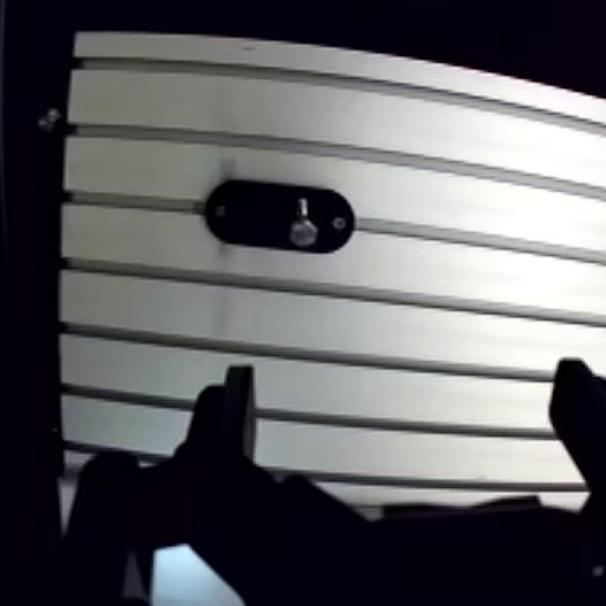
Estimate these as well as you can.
Can the hand, opened 30 mm, get around the black oval holder?
no
Between the slotted table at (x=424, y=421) and the black oval holder at (x=245, y=215), what's the distance?
approx. 210 mm
Need the black oval holder's length.
approx. 107 mm
